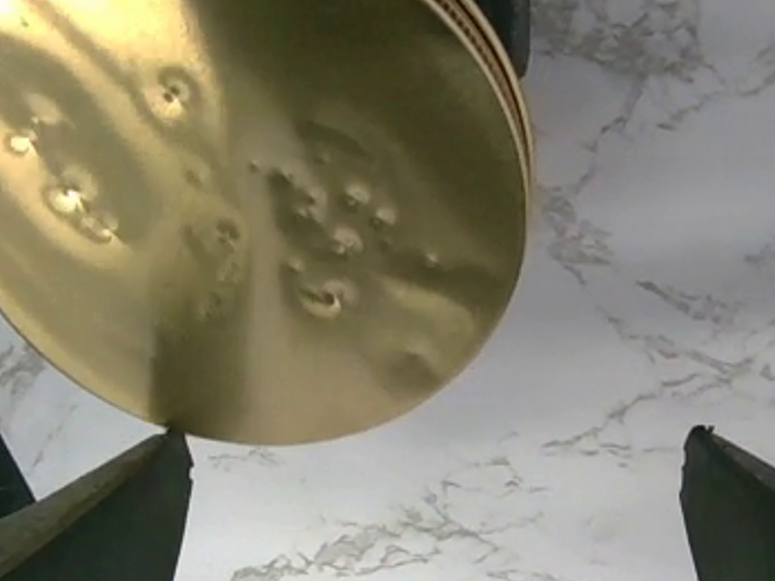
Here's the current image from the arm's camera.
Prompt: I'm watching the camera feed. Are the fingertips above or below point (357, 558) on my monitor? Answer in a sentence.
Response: The fingertips appear above point (357, 558) in the photo.

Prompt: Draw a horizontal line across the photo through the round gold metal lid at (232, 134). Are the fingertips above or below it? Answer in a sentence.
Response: The fingertips appear below the round gold metal lid at (232, 134) in the photo.

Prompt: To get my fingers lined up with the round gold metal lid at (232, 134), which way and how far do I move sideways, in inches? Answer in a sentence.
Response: Relative to the jaws, the side-to-side position of the round gold metal lid at (232, 134) is 1.0 inches left.

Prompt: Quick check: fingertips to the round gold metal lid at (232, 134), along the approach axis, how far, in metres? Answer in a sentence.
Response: For the fingertips to be even with the round gold metal lid at (232, 134), the arm must advance 0.012 metres.

